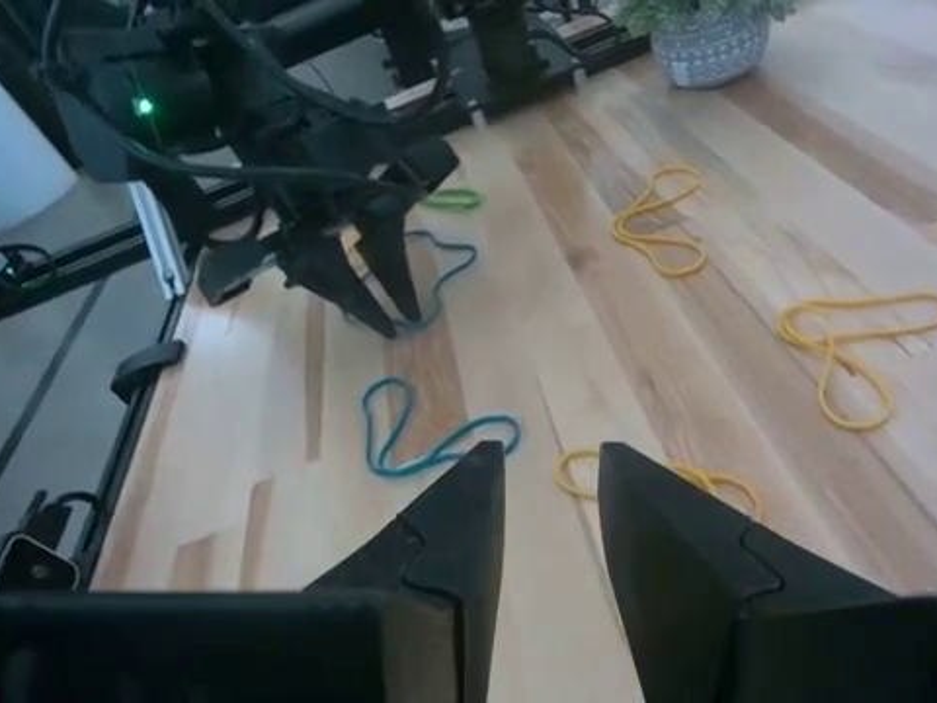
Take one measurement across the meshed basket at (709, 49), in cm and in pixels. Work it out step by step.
Real span ~ 8.6 cm
Opposite edges: (654, 50), (764, 50)
Apparent span = 764 - 654 = 110 px
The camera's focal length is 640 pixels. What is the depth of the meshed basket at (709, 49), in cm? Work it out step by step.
Distance from the camera = focal length * real span / apparent span = 640 * 8.6 / 110 = 50.0 cm
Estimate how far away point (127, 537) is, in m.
0.371
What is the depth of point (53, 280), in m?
0.670
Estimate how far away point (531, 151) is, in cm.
55.4
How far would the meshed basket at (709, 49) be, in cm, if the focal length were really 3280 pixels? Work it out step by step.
Distance from the camera = focal length * real span / apparent span = 3280 * 8.6 / 110 = 256.4 cm
